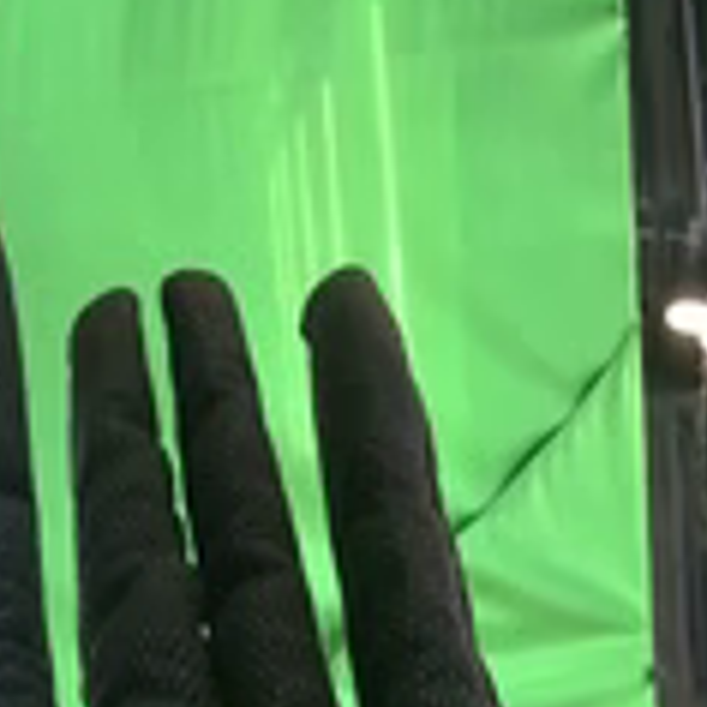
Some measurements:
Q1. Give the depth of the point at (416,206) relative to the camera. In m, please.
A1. around 1.397 metres

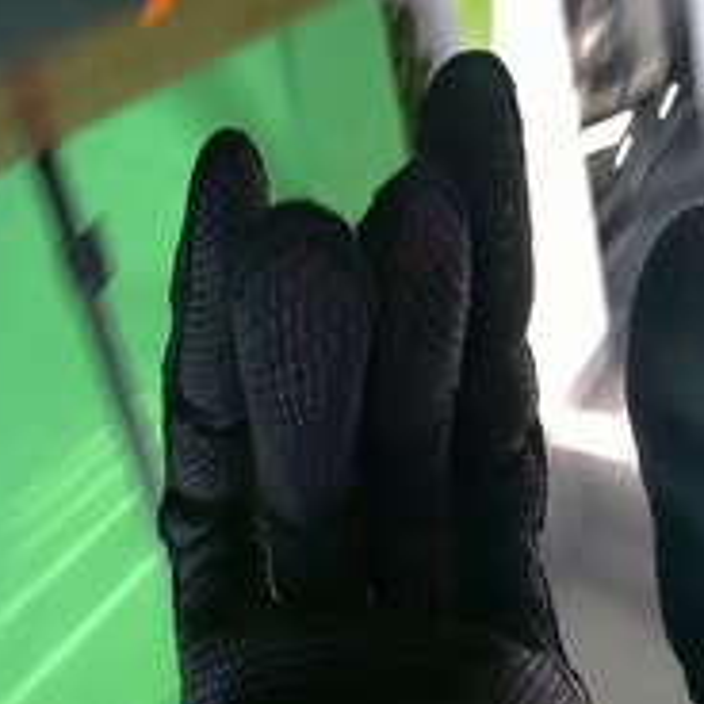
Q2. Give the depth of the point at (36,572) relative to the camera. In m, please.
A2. around 1.031 metres

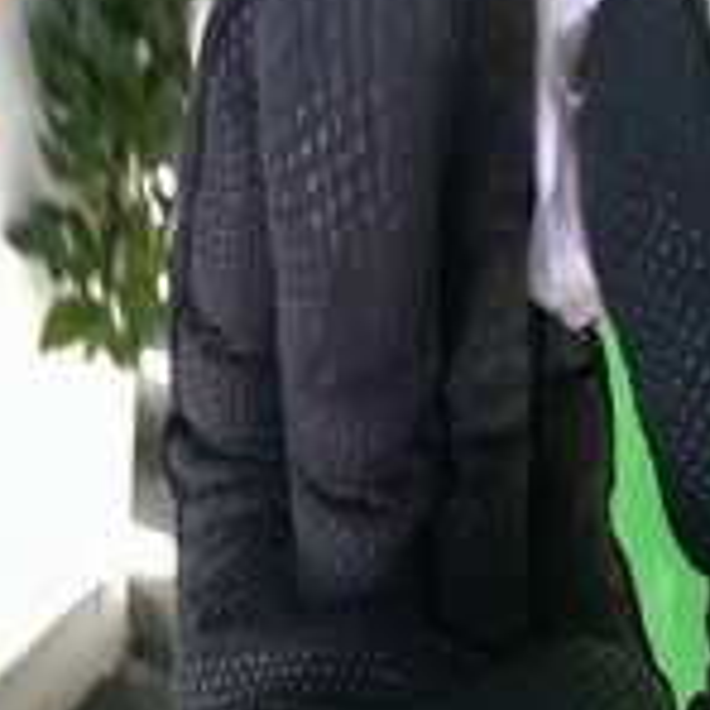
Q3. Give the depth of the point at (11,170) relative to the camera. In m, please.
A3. around 2.530 metres

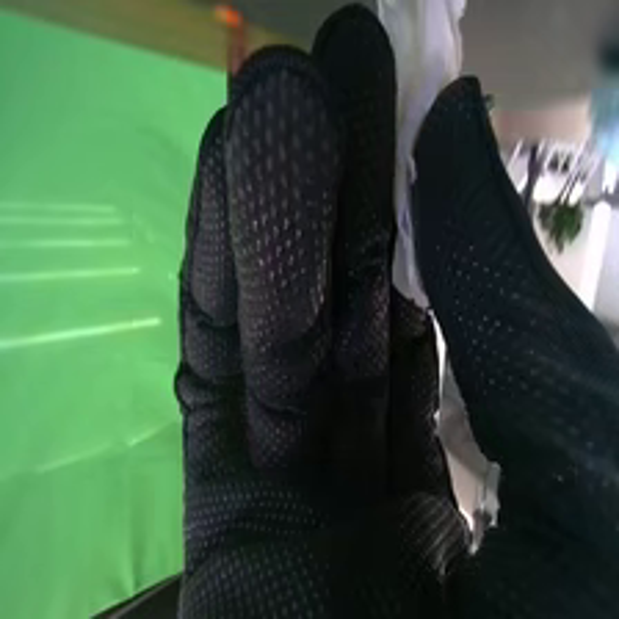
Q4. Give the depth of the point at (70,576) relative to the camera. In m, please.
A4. around 1.083 metres

